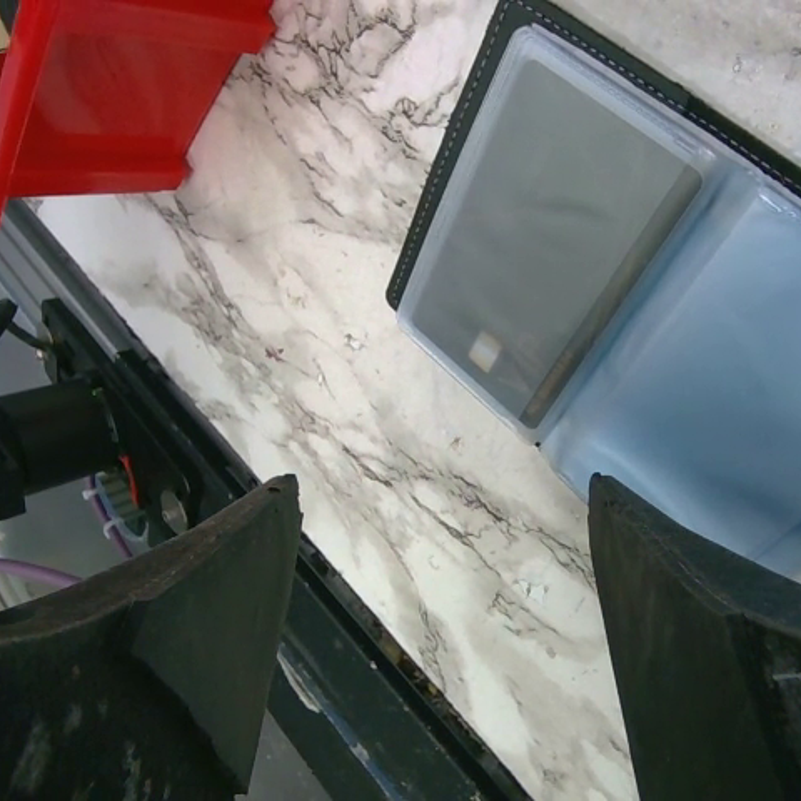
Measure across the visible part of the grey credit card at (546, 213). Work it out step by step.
True size ≈ 8.5 cm
Endpoints: (448, 358), (615, 114)
Apparent size = sqrt((615 - 448)^2 + (358 - 114)^2) = 296 px
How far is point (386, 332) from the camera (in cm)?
24.2
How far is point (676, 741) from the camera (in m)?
0.09
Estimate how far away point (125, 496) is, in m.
0.47
